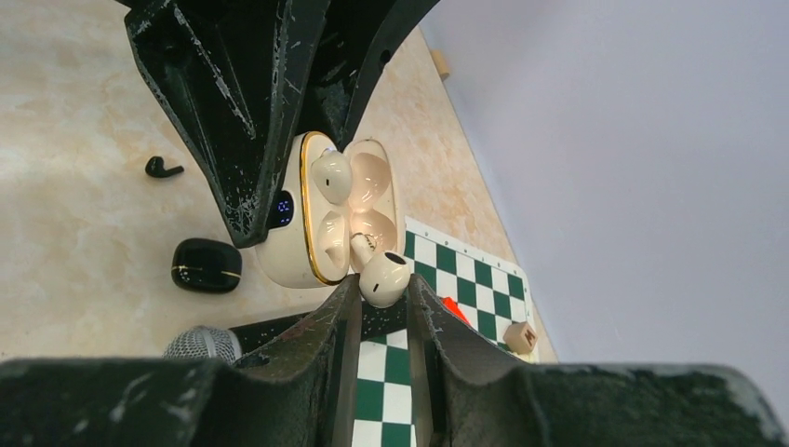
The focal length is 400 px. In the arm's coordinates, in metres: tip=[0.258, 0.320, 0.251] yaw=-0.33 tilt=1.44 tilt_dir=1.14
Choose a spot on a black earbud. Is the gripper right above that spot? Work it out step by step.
Black earbud: pixel (154, 167)
Spot straight below the gripper: (193, 374)
Offset right in the image: about -0.074 m
Offset up in the image: about 0.154 m
Image right, in the arm's axes = (cos(yaw), sin(yaw)) = (cos(-0.33), sin(-0.33)) = (0.946, -0.324)
Image up, in the arm's axes = (-sin(yaw), cos(yaw)) = (0.324, 0.946)
Move = offset right * image right + offset up * image up = -0.074 * (0.946, -0.324) + 0.154 * (0.324, 0.946) = (-0.020, 0.170) m
Goal = tip + move = (0.258, 0.320) + (-0.020, 0.170) = (0.238, 0.490) m
Length of the move = sqrt((-0.020)^2 + 0.170^2) = 0.171 m
Lined up (within 0.02 m)? 0.171 >= 0.02, so no
